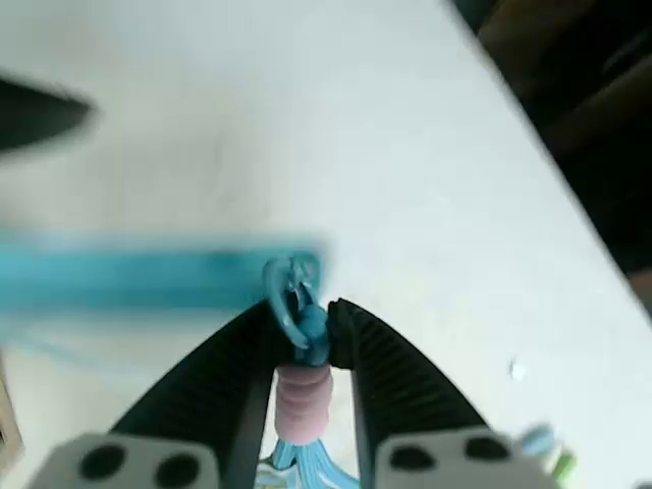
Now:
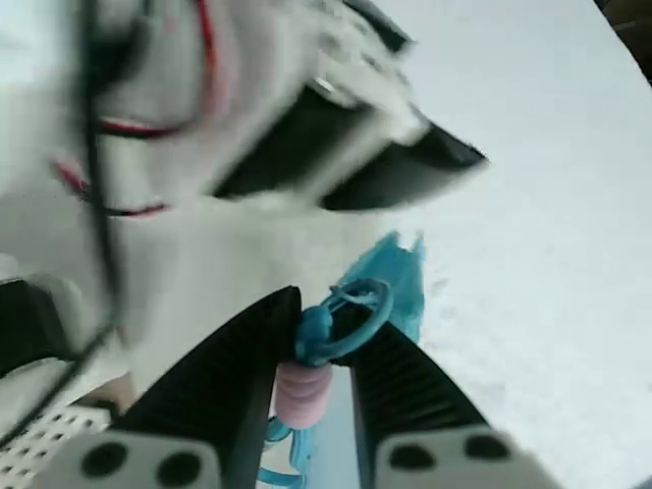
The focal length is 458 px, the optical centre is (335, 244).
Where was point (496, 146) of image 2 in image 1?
[375, 149]
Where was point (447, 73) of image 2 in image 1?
[328, 79]
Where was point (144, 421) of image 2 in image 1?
on the gripper
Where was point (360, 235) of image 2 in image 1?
[243, 243]
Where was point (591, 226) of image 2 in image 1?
[462, 221]
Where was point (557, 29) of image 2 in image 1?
[435, 32]
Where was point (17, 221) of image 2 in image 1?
out of view
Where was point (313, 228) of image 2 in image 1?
[195, 239]
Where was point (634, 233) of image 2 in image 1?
[500, 226]
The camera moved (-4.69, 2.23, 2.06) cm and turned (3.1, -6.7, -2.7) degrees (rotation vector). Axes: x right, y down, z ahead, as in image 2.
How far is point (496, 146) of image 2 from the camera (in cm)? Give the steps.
Match in image 1: (375, 149)
Lens distortion: small
With the camera's turn undone = (375, 149) rotated by (-3.1, 6.7, 2.7) degrees = (433, 176)
Parallax in x = 433 - 496 = -63 px
Pixels from centre = 433 - 335 = 98 px
Depth = (focal length · move right - pixels from centre · move ahead) / parallax = (458 · (-4.69) - 98 · 2.06) / (-63) = (-2148.02 - 201.88) / (-63) = -2349.9 / (-63) = 37.3 cm
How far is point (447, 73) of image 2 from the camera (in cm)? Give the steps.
Match in image 1: (328, 79)
Lens distortion: small
With the camera's turn undone = (328, 79) rotated by (-3.1, 6.7, 2.7) degrees = (388, 107)
Parallax in x = 388 - 447 = -59 px
Pixels from centre = 388 - 335 = 53 px
Depth = (focal length · move right - pixels from centre · move ahead) / parallax = (458 · (-4.69) - 53 · 2.06) / (-59) = (-2148.02 - 109.18) / (-59) = -2257.2 / (-59) = 38.3 cm
